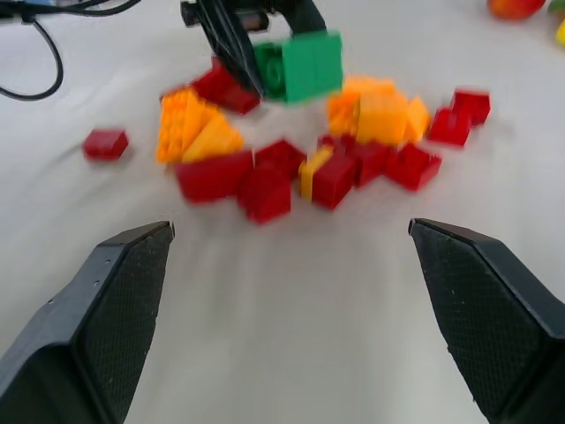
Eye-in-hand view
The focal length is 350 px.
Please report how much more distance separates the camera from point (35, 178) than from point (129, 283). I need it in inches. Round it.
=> 9 in
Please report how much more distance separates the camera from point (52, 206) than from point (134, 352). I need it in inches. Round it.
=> 8 in
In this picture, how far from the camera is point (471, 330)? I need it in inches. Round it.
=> 3 in
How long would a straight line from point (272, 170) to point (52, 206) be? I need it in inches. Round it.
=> 7 in
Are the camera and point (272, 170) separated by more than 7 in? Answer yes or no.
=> Yes
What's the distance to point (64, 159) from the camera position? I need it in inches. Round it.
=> 12 in
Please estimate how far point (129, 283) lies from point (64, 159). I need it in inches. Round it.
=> 12 in
